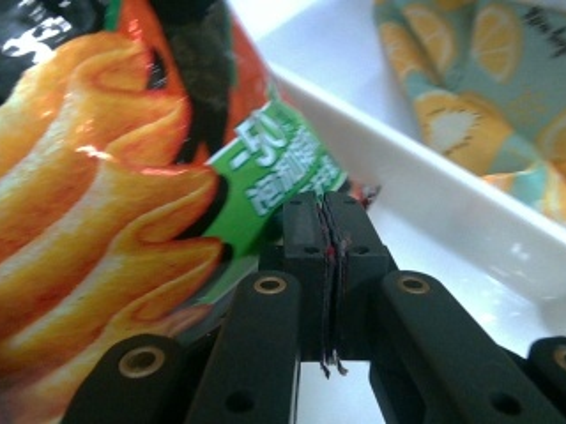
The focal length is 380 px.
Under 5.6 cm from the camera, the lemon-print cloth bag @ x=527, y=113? no
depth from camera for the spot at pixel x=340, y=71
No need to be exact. 20 cm
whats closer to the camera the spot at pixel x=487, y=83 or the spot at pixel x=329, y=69 the spot at pixel x=487, y=83
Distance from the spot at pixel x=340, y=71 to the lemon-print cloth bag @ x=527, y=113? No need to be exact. 9 cm
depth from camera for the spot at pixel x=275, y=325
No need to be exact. 6 cm
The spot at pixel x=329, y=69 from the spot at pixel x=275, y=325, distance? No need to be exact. 16 cm
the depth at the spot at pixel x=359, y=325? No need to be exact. 8 cm
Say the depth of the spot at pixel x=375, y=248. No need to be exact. 8 cm
